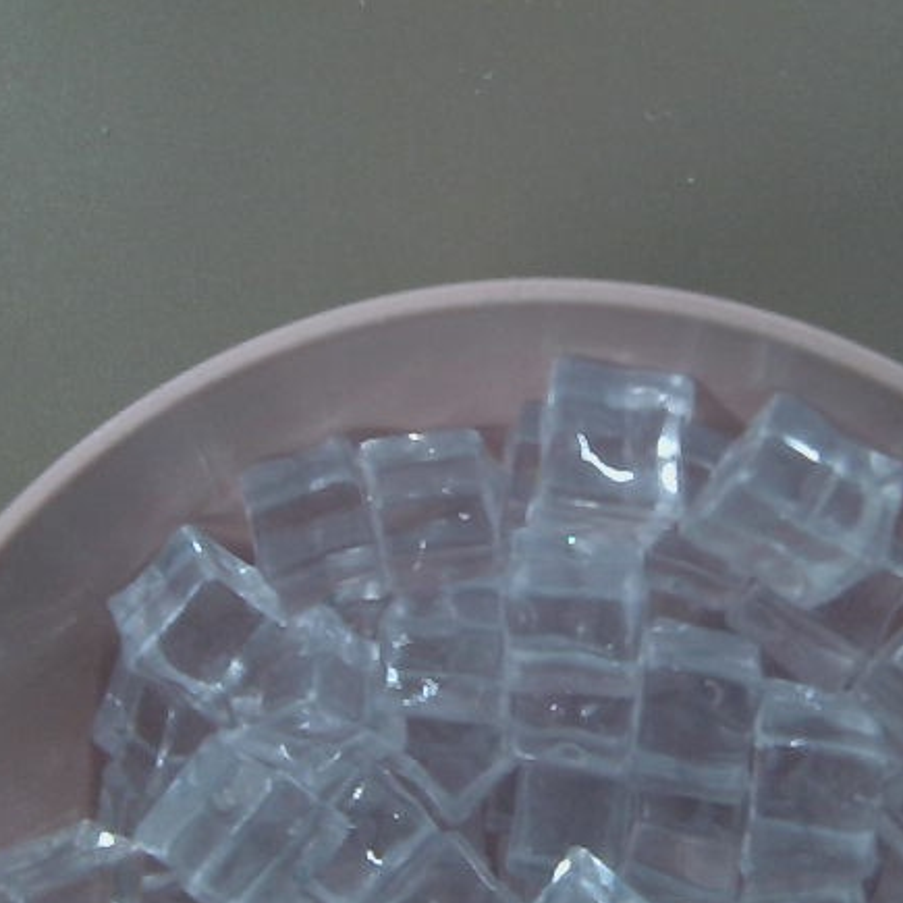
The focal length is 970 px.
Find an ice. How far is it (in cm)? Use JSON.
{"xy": [796, 507], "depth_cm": 15.2}
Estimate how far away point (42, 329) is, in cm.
24.7
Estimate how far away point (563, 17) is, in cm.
24.8
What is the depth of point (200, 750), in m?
0.16
